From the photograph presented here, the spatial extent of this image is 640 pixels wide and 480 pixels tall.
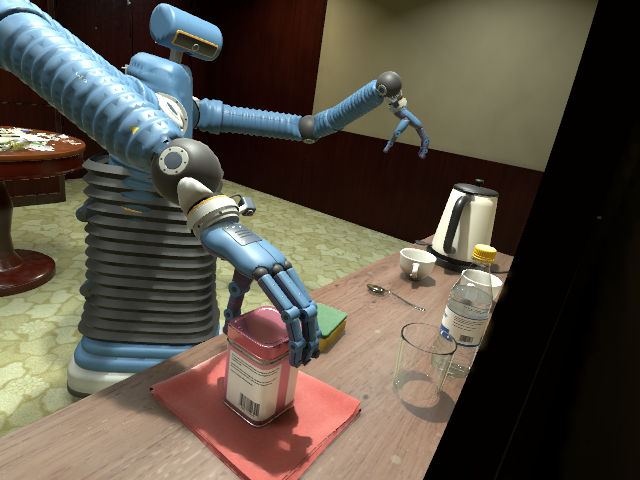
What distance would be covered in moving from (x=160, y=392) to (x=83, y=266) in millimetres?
2362

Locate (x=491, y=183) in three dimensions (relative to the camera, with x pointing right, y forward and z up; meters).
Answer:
(1.427, 3.401, 0.470)

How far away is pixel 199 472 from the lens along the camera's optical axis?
17.11 inches

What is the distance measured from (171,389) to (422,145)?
122.9 centimetres

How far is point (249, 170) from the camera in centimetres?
503.1

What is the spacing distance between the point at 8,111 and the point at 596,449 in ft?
12.825

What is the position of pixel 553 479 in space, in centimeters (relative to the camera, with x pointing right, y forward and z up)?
(50.6, 88.6, -51.9)

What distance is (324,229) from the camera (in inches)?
155.14

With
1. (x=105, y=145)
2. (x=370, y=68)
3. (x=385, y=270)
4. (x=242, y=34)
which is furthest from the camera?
(x=242, y=34)

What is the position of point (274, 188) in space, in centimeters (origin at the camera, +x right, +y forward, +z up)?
(-53.9, 484.2, 61.0)

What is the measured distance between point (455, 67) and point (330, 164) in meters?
1.504

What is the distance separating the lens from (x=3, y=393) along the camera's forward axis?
1.506 m

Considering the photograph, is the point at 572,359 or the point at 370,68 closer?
the point at 572,359

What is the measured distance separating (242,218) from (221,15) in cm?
265.9

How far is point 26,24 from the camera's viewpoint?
21.51 inches

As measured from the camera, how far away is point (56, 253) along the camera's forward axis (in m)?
2.633

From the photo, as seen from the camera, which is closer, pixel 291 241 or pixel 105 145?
pixel 105 145

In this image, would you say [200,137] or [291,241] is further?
[200,137]

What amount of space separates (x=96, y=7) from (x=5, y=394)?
3.880 metres

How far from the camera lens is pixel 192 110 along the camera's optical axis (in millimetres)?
1424

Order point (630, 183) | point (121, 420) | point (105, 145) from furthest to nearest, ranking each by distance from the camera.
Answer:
point (630, 183) > point (105, 145) > point (121, 420)

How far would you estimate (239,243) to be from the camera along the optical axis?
1.537ft

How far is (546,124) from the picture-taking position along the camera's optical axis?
3.104 meters
